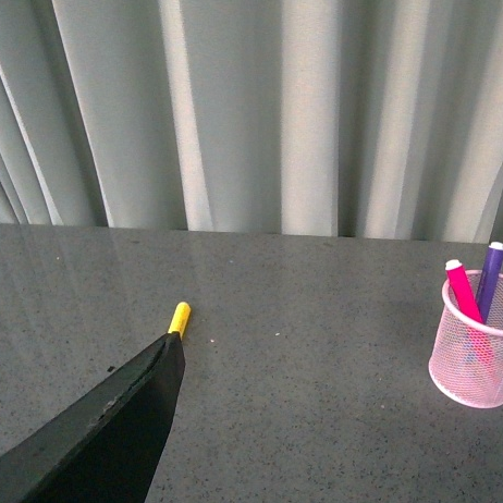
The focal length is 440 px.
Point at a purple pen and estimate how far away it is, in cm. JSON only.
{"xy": [497, 249], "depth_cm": 35.9}
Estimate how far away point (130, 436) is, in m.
0.08
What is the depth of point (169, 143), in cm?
63.5
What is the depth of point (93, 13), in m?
0.50
